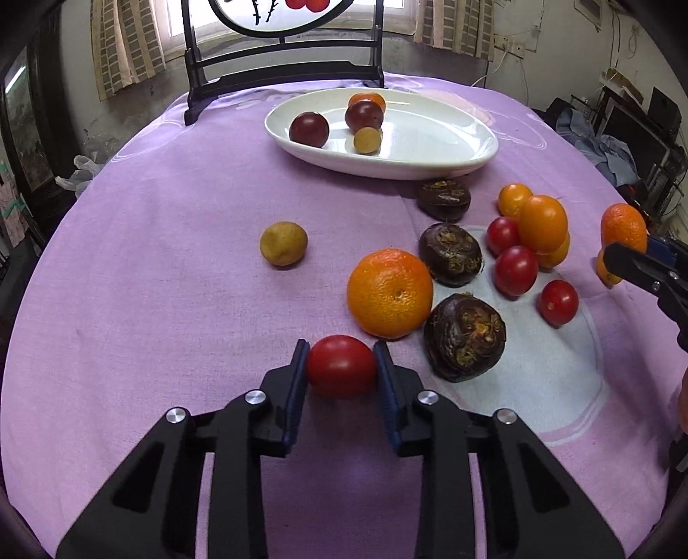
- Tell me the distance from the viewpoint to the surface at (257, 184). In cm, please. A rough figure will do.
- 21 centimeters.
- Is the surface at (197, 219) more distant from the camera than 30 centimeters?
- No.
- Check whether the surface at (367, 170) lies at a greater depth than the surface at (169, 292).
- Yes.
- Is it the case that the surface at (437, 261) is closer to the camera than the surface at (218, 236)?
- Yes.
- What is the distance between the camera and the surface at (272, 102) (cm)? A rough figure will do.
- 34 centimeters.
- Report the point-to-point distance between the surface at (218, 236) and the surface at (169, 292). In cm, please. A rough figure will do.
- 5 centimeters.
